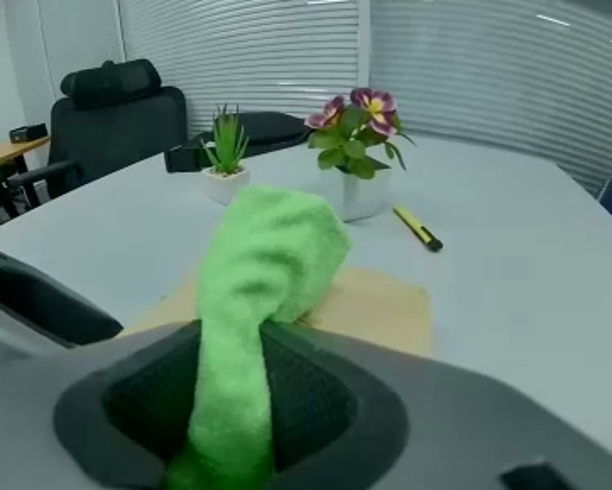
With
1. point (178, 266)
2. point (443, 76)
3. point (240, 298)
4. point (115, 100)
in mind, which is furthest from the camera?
point (115, 100)

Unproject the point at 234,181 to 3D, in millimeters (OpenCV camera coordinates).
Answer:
(-92, -82, 316)

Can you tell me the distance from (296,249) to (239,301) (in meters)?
0.036

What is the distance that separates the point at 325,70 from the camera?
0.671 metres

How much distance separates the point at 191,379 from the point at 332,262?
0.280ft

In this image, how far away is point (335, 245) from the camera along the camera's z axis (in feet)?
0.448

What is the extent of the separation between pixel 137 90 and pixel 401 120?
951 millimetres

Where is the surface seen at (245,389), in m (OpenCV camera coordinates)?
(-0.022, 0.061, 0.100)

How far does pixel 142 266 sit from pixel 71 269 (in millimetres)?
86

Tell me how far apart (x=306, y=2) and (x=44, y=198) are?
6.712 feet

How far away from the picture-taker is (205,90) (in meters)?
0.805

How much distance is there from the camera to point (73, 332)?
0.127m

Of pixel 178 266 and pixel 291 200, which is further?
pixel 178 266

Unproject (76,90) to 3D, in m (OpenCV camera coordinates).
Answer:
(-0.791, -0.538, 0.557)

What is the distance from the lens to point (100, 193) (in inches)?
13.59

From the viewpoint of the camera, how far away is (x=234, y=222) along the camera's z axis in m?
0.121

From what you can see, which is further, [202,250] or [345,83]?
[345,83]

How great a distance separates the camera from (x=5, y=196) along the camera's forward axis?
0.644m

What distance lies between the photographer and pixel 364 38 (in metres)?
0.582

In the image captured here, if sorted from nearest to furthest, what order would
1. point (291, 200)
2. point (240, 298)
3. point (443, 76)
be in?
point (240, 298) → point (291, 200) → point (443, 76)

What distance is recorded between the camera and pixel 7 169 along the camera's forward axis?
89.1cm

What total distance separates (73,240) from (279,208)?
0.300 meters

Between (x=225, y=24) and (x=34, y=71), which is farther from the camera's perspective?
(x=34, y=71)
